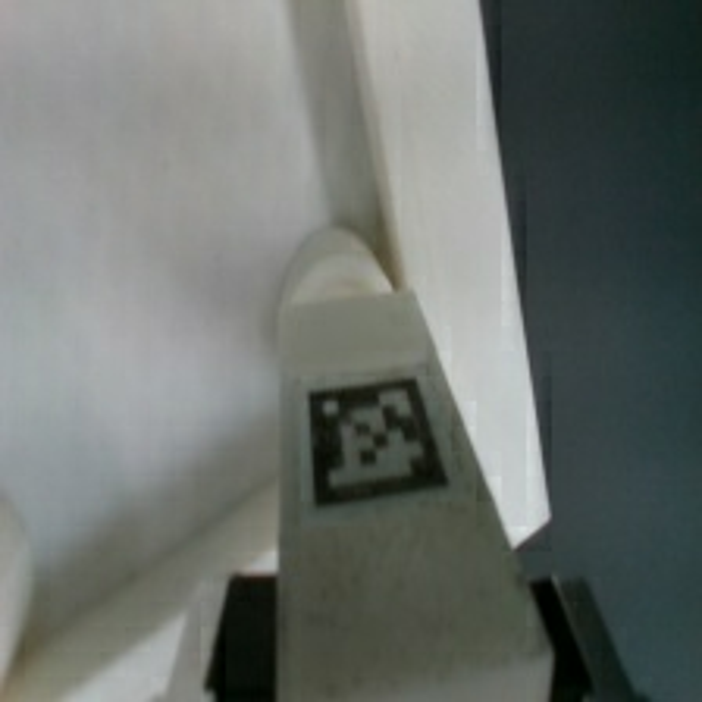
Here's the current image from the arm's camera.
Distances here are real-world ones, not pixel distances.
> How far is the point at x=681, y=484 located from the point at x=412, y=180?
Estimated: 0.125m.
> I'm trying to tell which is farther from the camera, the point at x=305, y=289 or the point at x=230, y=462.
It would be the point at x=230, y=462.
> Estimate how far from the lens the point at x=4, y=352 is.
0.138m, roughly.
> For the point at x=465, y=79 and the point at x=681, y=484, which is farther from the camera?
The point at x=681, y=484 sits farther back.
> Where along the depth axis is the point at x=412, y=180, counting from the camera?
Around 0.119m.
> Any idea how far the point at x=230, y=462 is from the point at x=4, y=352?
Around 0.064m.
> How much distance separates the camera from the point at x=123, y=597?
0.145m or so.
